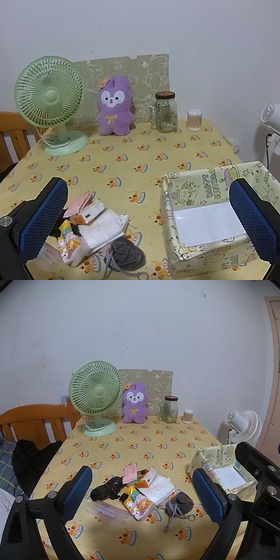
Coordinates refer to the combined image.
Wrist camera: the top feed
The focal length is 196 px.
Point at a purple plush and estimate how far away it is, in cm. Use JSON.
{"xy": [115, 107], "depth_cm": 70.4}
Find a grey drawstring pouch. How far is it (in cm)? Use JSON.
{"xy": [125, 253], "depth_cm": 23.2}
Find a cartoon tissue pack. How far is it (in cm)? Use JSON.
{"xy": [70, 245], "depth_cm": 24.7}
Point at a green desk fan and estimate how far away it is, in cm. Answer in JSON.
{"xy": [51, 102], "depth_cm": 50.4}
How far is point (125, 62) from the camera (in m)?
0.746
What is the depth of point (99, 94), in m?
0.739
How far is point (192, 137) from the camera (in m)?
0.672
